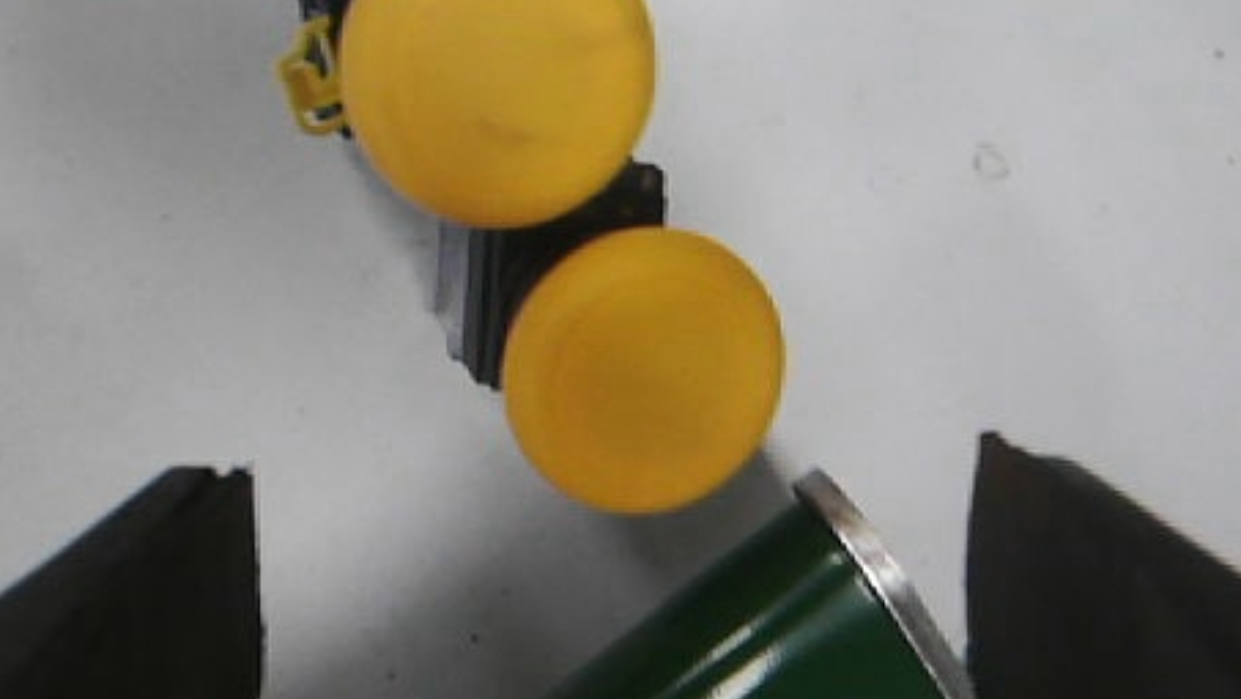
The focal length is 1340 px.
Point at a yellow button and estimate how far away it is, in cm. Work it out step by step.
Pixel: (645, 349)
Endpoints: (541, 472), (746, 267)
Size in the image = √((746 - 541)² + (472 - 267)²) = 290 px
True size ≈ 3.8 cm
Distance = focal length × true size / size in the image = 1340 × 3.8 / 290 = 17.6 cm
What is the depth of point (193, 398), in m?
0.234
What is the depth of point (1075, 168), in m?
0.279
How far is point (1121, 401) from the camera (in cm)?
29.7
